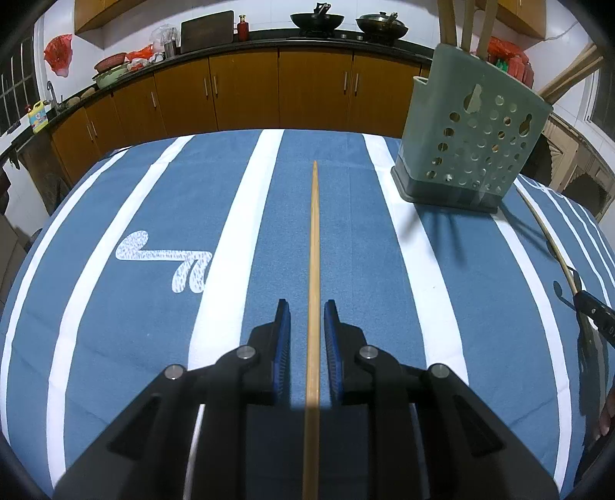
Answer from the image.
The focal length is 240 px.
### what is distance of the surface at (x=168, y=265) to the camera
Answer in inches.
Approximately 5.8 in

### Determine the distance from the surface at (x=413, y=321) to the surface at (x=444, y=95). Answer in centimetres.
Approximately 15.6 cm

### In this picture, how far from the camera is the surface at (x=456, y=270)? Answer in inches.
Approximately 6.0 in

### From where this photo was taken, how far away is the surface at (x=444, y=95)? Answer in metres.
Approximately 0.118 m

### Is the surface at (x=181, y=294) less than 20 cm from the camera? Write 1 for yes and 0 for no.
1

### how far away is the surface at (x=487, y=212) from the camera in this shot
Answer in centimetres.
Approximately 20.0 cm

